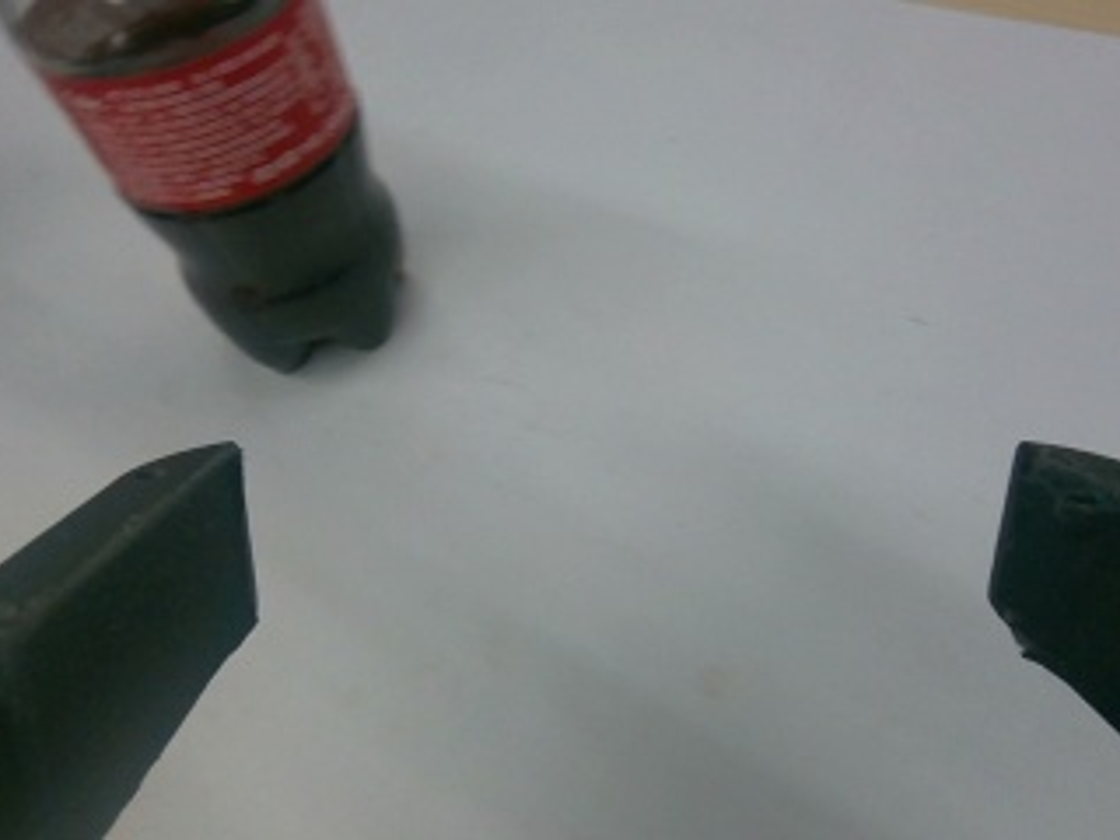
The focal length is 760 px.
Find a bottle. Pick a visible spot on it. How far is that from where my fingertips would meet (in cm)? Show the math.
Where the fingertips would meet: pixel (608, 463), depth ~ 11.2 cm
Bottle: pixel (201, 92), depth ~ 15.0 cm
Forward = object depth - fingertip depth = 15.0 - 11.2 = 3.8 cm
Right of the fingertips ~ -7.7 cm
Down from the fingertips ~ -7.1 cm
Distance = sqrt(forward**2 + right**2 + down**2) = sqrt(3.8**2 + (-7.7)**2 + (-7.1)**2) = 11.1 cm
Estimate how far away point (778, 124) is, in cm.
26.3
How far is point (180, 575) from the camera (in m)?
0.08
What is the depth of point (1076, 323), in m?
0.20
